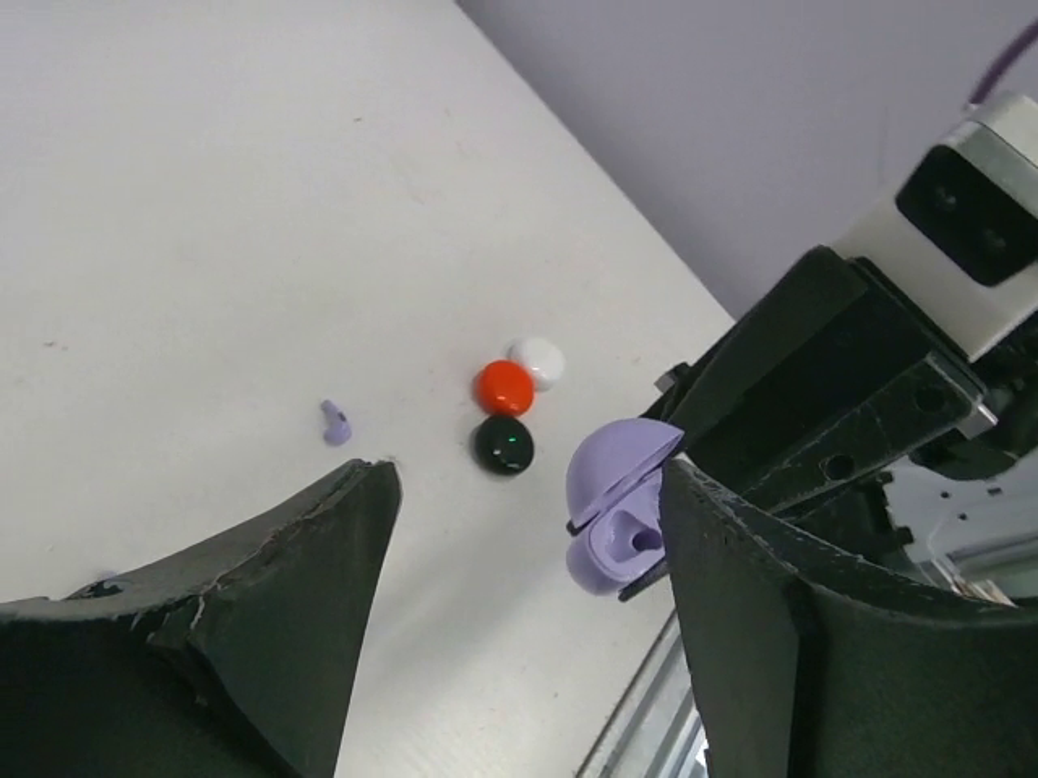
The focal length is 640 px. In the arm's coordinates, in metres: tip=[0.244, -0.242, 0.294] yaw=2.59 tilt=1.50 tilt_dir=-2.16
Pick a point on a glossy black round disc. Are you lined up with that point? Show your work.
Glossy black round disc: at (503, 441)
Spot straight below the gripper: (269, 677)
Offset right in the image: about 0.127 m
Offset up in the image: about 0.177 m
Image right, in the arm's axes = (cos(yaw), sin(yaw)) = (cos(2.59), sin(2.59)) = (-0.852, 0.524)
Image up, in the arm's axes = (-sin(yaw), cos(yaw)) = (-0.524, -0.852)
Move = offset right * image right + offset up * image up = 0.127 * (-0.852, 0.524) + 0.177 * (-0.524, -0.852) = (-0.201, -0.084) m
Target = tip + move = (0.244, -0.242) + (-0.201, -0.084) = (0.043, -0.326) m
Distance to move = sqrt((-0.201)^2 + (-0.084)^2) = 0.218 m
Lined up (within 0.02 m)? 0.218 >= 0.02, so no
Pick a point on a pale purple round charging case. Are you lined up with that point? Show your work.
Pale purple round charging case: at (613, 478)
Spot straight below the gripper: (269, 677)
Offset right in the image: about 0.035 m
Offset up in the image: about 0.012 m
Image right, in the arm's axes = (cos(yaw), sin(yaw)) = (cos(2.59), sin(2.59)) = (-0.852, 0.524)
Image up, in the arm's axes = (-sin(yaw), cos(yaw)) = (-0.524, -0.852)
Move = offset right * image right + offset up * image up = 0.035 * (-0.852, 0.524) + 0.012 * (-0.524, -0.852) = (-0.036, 0.008) m
Target = tip + move = (0.244, -0.242) + (-0.036, 0.008) = (0.208, -0.234) m
Distance to move = sqrt((-0.036)^2 + 0.008^2) = 0.037 m
Lined up (within 0.02 m)? 0.037 >= 0.02, so no
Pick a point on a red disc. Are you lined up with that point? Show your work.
Red disc: at (503, 384)
Spot straight below the gripper: (269, 677)
Offset right in the image: about 0.124 m
Offset up in the image: about 0.228 m
Image right, in the arm's axes = (cos(yaw), sin(yaw)) = (cos(2.59), sin(2.59)) = (-0.852, 0.524)
Image up, in the arm's axes = (-sin(yaw), cos(yaw)) = (-0.524, -0.852)
Move = offset right * image right + offset up * image up = 0.124 * (-0.852, 0.524) + 0.228 * (-0.524, -0.852) = (-0.225, -0.129) m
Target = tip + move = (0.244, -0.242) + (-0.225, -0.129) = (0.019, -0.371) m
Distance to move = sqrt((-0.225)^2 + (-0.129)^2) = 0.259 m
Lined up (within 0.02 m)? 0.259 >= 0.02, so no
